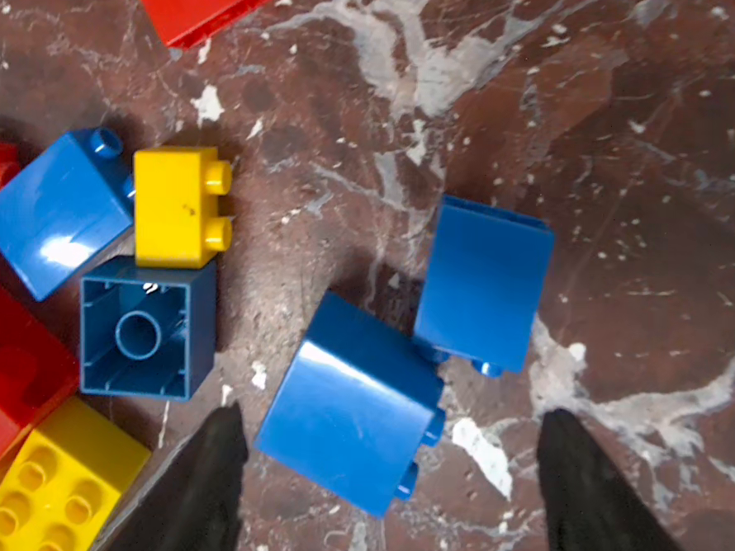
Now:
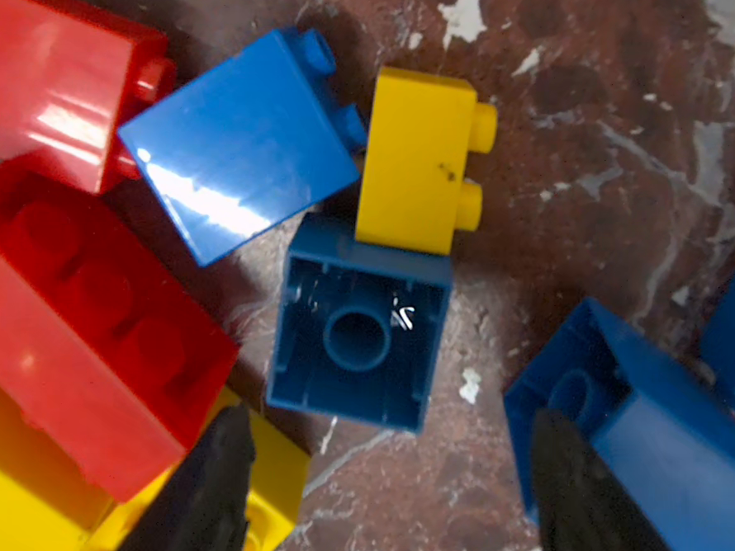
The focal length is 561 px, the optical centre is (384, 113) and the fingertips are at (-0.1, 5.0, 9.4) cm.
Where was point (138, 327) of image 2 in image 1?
[0, 351]
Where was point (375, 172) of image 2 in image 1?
[142, 217]
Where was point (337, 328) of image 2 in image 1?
[124, 328]
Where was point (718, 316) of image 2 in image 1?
[418, 292]
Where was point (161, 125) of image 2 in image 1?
[1, 206]
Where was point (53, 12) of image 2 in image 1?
out of view
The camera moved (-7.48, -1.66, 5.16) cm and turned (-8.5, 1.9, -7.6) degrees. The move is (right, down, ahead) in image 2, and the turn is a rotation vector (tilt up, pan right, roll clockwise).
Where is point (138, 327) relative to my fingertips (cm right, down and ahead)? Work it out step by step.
Match in image 1: (0, 351)
Lens distortion: small
With the camera's turn undone = (0, 351) rotated by (8.5, -1.9, 7.6) degrees = (-33, 211)
Parallax in x = -33 - 138 = -171 px
Pixels from centre = -33 - 384 = -417 px
Depth = (focal length * move right - pixels from centre * move ahead) / parallax = (561 * (-7.48) - (-417) * 5.16) / (-171) = (-4196.28 - (-2151.72)) / (-171) = -2044.56 / (-171) = 12.0 cm
Right of the camera ~ -5.3 cm
Down from the camera ~ 4.3 cm
From the fingertips = (right, down, depth) - fingertips = (-5.3, 4.3, 12.0) - (-0.1, 5.0, 9.4) = (-5.2, -0.7, 2.6) cm
Between the fingers? no
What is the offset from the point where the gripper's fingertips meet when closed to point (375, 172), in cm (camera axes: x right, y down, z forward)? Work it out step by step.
Match in image 1: (142, 217)
Lens distortion: small
With the camera's turn undone = (142, 217) rotated by (8.5, -1.9, 7.6) degrees = (117, 100)
Parallax in x = 117 - 375 = -258 px
Pixels from centre = 117 - 384 = -267 px
Depth = (focal length * move right - pixels from centre * move ahead) / parallax = (561 * (-7.48) - (-267) * 5.16) / (-258) = (-4196.28 - (-1377.72)) / (-258) = -2818.56 / (-258) = 10.9 cm
Right of the camera = (x - centre x) * depth / focal length = (375 - 384) * 10.9 / 561 = -0.2 cm
Down from the camera = (y - centre y) * depth / focal length = (172 - 113) * 10.9 / 561 = 1.1 cm
From the fingertips = (right, down, depth) - fingertips = (-0.2, 1.1, 10.9) - (-0.1, 5.0, 9.4) = (-0.1, -3.9, 1.5) cm
Between the fingers? no
